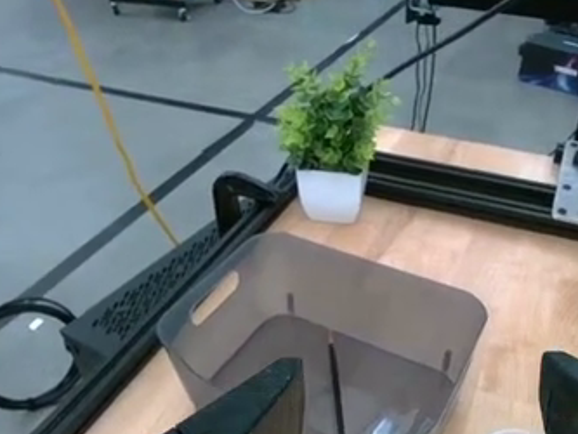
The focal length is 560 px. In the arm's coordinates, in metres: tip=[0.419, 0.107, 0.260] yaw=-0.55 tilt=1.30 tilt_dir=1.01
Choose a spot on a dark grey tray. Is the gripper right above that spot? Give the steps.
Dark grey tray: at (327, 365)
Going straight down, the gripper lands: below the image
Offset right in the image ~ -0.038 m
Offset up in the image ~ 0.248 m
Image right, in the arm's axes = (cos(yaw), sin(yaw)) = (cos(-0.55), sin(-0.55)) = (0.853, -0.523)
Image up, in the arm's axes = (-sin(yaw), cos(yaw)) = (0.523, 0.853)
Move = offset right * image right + offset up * image up = -0.038 * (0.853, -0.523) + 0.248 * (0.523, 0.853) = (0.097, 0.231) m
New position = tip + move = (0.419, 0.107) + (0.097, 0.231) = (0.516, 0.338) m
Distance to move = sqrt(0.097**2 + 0.231**2) = 0.251 m
Lined up (within 0.02 m)? 0.251 >= 0.02, so no
